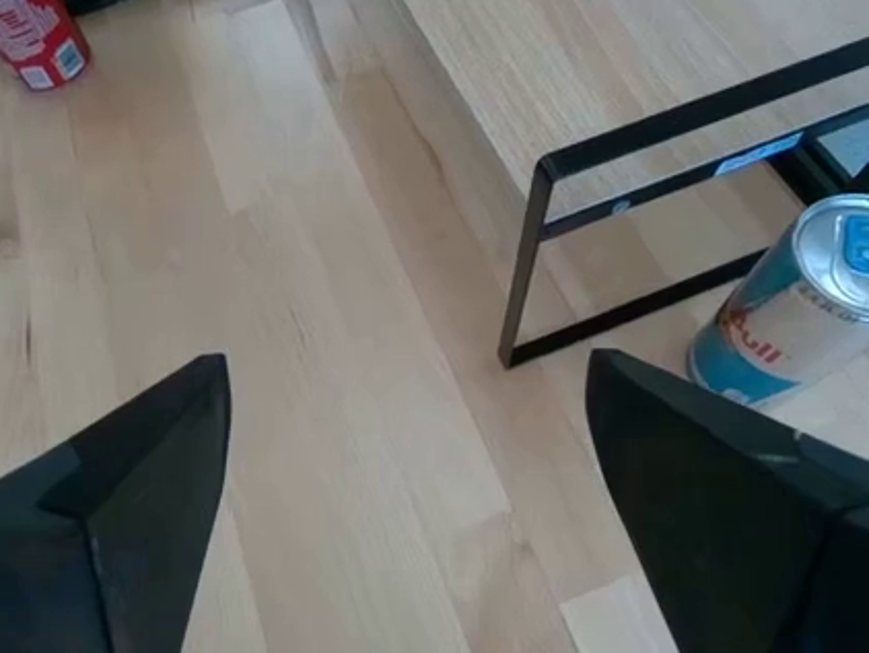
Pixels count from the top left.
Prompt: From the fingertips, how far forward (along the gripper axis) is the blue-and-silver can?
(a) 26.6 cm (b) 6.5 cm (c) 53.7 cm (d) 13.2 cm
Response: (d) 13.2 cm

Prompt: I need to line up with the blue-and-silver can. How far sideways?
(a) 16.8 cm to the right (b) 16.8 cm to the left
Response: (a) 16.8 cm to the right

